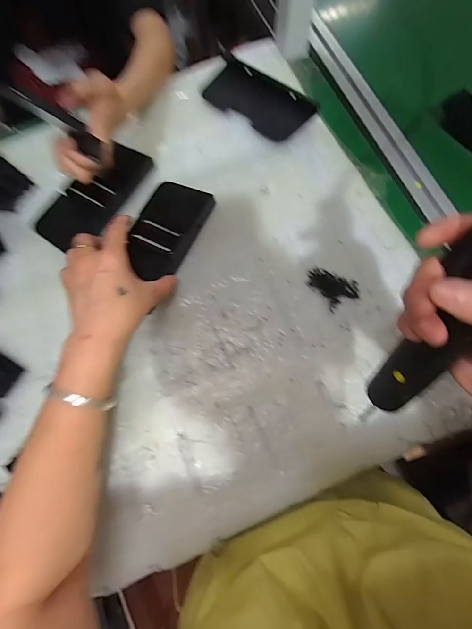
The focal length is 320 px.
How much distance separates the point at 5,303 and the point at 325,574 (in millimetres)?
412

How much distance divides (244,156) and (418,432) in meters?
0.393

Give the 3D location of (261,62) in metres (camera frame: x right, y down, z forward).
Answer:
(0.039, -0.381, 0.478)

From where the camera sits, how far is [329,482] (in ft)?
1.012

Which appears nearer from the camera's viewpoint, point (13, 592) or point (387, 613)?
point (387, 613)

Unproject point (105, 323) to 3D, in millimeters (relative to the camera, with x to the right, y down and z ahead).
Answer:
(-113, 8, 274)

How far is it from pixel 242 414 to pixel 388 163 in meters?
0.378

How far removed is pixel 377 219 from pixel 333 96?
218 mm

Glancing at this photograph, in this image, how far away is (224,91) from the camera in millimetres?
455

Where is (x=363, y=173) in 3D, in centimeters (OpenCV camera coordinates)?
(16.8, -18.7, 41.8)

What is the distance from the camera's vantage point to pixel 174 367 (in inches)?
13.73

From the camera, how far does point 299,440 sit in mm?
323

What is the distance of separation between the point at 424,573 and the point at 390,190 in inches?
15.58

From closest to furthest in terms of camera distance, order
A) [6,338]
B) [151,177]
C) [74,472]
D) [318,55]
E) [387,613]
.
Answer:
[387,613] < [74,472] < [6,338] < [151,177] < [318,55]

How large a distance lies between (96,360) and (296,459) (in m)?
0.214

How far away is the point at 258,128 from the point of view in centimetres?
44.1

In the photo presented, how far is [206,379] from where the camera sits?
345 mm

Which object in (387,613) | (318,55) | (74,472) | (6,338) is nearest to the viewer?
(387,613)

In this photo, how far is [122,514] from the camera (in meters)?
0.307

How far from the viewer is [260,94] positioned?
448 millimetres

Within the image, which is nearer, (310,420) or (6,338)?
(310,420)

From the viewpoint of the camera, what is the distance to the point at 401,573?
200 millimetres
